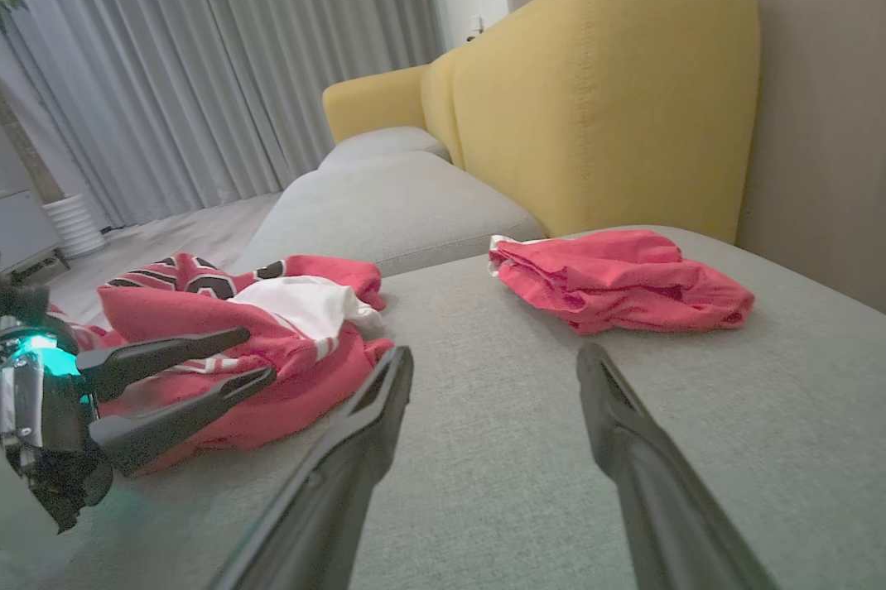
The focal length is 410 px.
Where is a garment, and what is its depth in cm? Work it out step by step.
Position in the image: (611, 278)
Edges: (506, 285), (730, 278)
Span in pixels = √((730 - 506)² + (285 - 278)²) = 224 px
Real span ≈ 16.2 cm
Depth = focal length × real span / span in pixels = 410 × 16.2 / 224 = 29.7 cm
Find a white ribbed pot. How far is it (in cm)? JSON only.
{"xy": [70, 214], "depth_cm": 243.8}
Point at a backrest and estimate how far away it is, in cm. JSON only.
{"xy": [604, 83], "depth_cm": 53.6}
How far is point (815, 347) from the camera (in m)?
0.267
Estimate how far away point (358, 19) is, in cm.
293.1
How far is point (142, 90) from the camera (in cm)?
281.5
